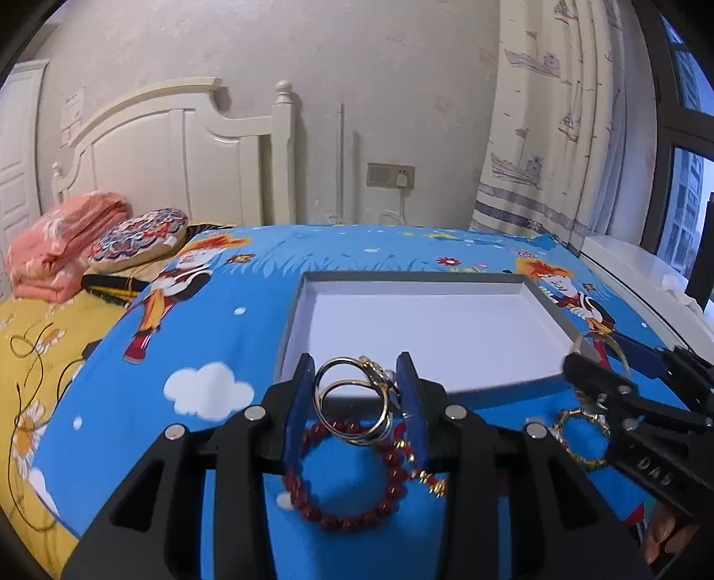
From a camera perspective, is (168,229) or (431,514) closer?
(431,514)

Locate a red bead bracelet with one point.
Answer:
(393,460)

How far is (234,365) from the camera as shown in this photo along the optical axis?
0.728 feet

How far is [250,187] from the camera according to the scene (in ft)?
2.944

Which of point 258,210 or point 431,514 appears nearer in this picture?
point 431,514

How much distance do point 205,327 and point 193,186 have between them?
90.6cm

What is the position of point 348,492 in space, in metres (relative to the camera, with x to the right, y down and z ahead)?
(-0.005, 0.121, 0.135)

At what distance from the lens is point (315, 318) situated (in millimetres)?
281

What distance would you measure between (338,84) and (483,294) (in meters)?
0.878

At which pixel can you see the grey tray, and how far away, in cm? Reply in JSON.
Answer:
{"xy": [549, 304], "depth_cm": 27.0}

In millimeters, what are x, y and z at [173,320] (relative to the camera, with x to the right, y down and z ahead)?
(-213, 31, 270)

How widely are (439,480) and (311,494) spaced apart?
7.9 cm

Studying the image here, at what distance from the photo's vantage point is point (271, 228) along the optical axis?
19.73 inches

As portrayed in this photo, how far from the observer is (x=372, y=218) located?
1.017 meters

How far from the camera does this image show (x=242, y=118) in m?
0.801

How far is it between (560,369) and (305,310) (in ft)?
0.904

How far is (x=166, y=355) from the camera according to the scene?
0.728 feet

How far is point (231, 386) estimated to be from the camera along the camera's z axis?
0.202m

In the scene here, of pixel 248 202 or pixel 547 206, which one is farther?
pixel 248 202
